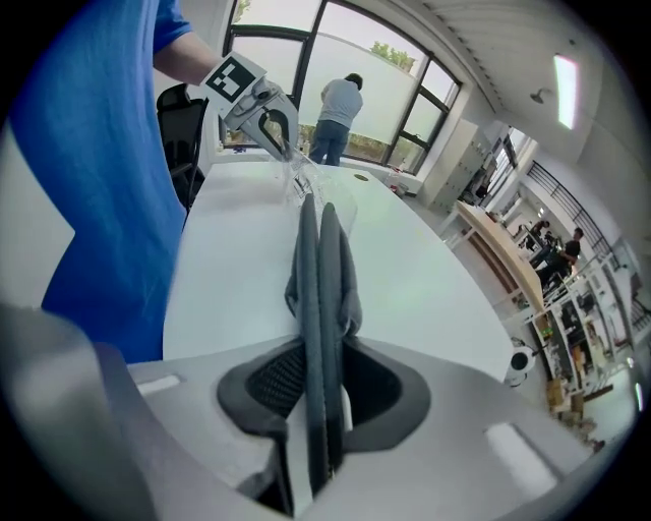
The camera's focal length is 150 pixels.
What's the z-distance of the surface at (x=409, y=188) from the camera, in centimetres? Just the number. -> 266.4
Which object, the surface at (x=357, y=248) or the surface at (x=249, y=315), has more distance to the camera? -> surface at (x=357, y=248)
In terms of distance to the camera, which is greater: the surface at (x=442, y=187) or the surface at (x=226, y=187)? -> surface at (x=442, y=187)
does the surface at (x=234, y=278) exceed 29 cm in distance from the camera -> No.
